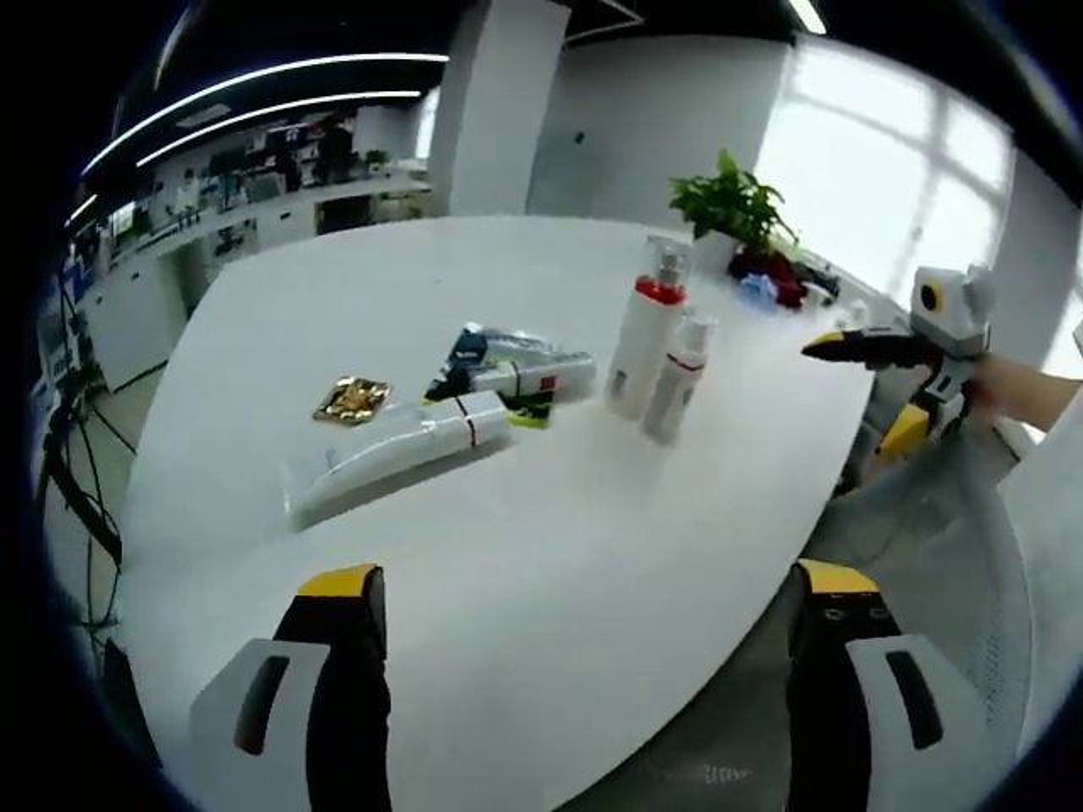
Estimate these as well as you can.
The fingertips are 3.7 inches off the table.
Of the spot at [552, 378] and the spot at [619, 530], the spot at [552, 378] is higher.
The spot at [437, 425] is 1.1 inches above the table.
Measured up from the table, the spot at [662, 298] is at 4.8 inches.
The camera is 8.3 inches above the table.
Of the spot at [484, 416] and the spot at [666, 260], the spot at [666, 260] is higher.
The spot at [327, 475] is 0.8 inches above the table.
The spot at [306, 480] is 0.6 inches above the table.
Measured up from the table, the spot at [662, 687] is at 0.0 inches.
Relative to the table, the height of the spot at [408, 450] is 0.8 inches.
